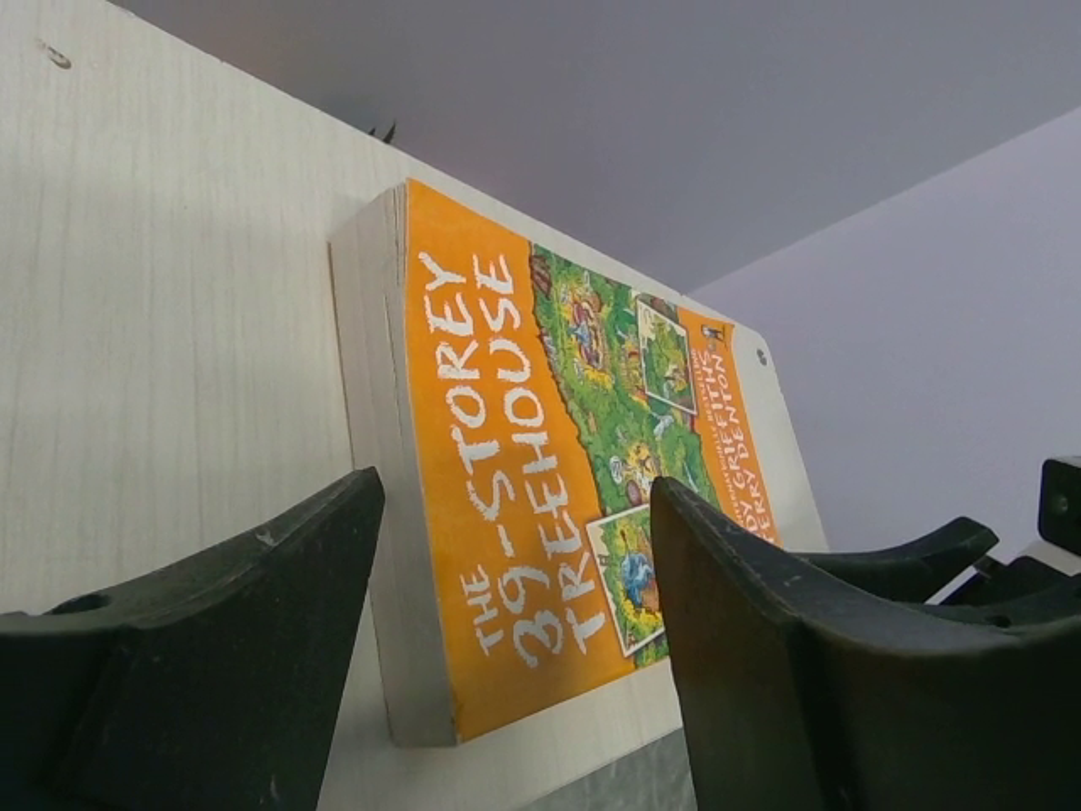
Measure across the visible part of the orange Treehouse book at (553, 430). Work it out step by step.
True span ≈ 13.2 cm
Opposite edges: (525, 236), (590, 688)
Span in pixels = √((590 − 525)² + (688 − 236)²) = 457 px
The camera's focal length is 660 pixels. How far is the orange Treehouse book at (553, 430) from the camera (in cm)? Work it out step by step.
Distance = focal length × true span / span in pixels = 660 × 13.2 / 457 = 19.1 cm
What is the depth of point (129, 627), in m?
0.062
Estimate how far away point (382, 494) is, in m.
0.152
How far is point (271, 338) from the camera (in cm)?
15.9
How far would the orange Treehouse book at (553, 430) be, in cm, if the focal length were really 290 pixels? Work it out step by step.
Distance = focal length × true span / span in pixels = 290 × 13.2 / 457 = 8.4 cm
